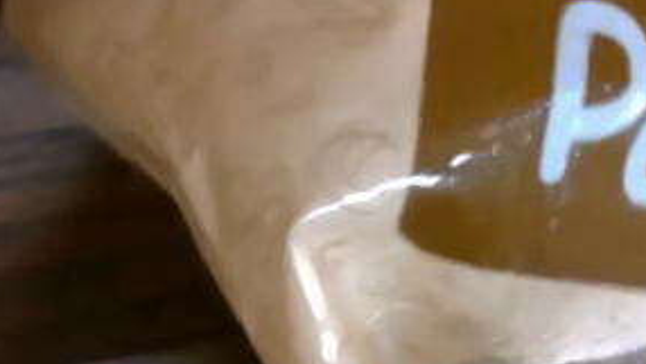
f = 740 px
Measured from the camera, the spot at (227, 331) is ten centimetres away.
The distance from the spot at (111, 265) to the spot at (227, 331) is two centimetres.
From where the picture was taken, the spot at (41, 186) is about nine centimetres away.
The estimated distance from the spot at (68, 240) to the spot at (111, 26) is three centimetres.
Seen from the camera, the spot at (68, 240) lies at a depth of nine centimetres.
